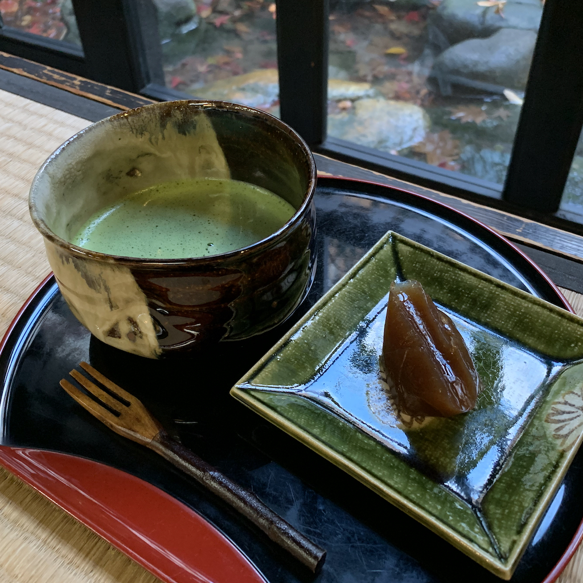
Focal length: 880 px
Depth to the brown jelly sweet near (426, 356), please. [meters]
0.348 meters.
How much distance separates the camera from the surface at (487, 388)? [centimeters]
35.4 centimeters.
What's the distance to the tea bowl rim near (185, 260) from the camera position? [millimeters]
322 millimeters.
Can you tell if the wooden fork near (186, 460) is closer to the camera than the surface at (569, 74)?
Yes.
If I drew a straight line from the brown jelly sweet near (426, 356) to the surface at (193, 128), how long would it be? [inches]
6.3 inches.
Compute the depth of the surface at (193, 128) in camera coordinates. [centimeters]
41.7 centimeters.
